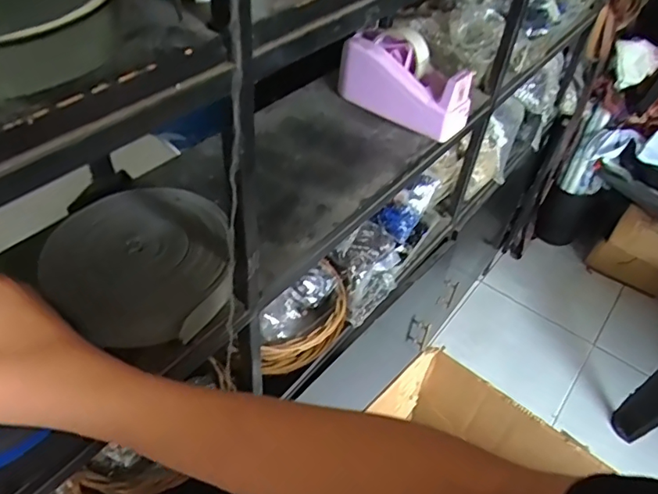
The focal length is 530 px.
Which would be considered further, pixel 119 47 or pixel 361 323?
pixel 361 323

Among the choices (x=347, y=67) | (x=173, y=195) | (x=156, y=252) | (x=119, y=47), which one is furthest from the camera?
(x=347, y=67)

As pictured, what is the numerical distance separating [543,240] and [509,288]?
0.939ft

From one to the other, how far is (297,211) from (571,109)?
44.14 inches

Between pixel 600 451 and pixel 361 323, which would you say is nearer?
pixel 361 323

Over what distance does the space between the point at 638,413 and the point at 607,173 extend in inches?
30.19

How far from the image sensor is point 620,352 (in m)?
1.691

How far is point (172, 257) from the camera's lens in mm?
501

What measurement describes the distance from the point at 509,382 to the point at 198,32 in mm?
1624

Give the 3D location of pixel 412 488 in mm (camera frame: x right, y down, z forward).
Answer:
(44, 129, 281)

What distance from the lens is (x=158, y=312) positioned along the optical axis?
0.465 meters

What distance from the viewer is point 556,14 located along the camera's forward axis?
1.022m

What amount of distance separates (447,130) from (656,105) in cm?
123.8

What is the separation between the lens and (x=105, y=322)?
459 mm

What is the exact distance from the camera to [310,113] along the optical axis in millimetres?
777

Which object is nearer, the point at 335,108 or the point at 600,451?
the point at 335,108

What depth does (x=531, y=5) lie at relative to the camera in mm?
933

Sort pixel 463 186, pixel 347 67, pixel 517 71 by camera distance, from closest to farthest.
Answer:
pixel 347 67, pixel 517 71, pixel 463 186

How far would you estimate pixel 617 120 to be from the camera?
165.4cm

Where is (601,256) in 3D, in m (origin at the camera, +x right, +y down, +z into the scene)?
(0.965, 0.035, 1.866)

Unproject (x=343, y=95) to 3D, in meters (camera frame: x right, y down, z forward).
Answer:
(0.023, -0.237, 0.824)

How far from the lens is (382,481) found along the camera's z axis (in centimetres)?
28.4

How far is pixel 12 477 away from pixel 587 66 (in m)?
1.483
